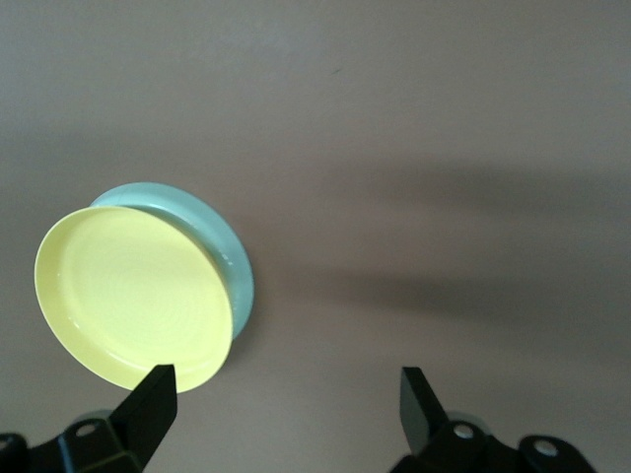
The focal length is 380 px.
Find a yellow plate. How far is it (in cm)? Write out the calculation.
Pixel: (132, 296)
Edges: (47, 234), (221, 364)
Apparent span = √((221 - 47)² + (364 - 234)²) = 217 px
Physical span ≈ 18.4 cm
Distance from the camera = focal length × physical span / apparent span = 380 × 18.4 / 217 = 32.2 cm
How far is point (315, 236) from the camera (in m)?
0.32
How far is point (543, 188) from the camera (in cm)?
28.1
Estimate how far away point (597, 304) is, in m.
0.30
